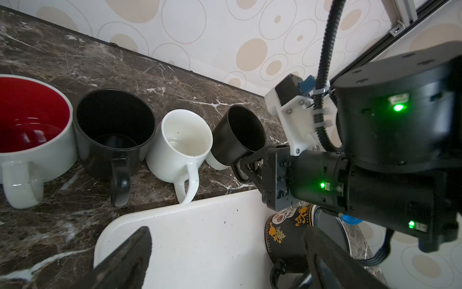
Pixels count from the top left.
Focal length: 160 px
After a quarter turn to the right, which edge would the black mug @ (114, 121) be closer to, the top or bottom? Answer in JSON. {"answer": "top"}
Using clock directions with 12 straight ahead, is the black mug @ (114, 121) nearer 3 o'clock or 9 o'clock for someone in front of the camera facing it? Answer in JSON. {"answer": "3 o'clock"}
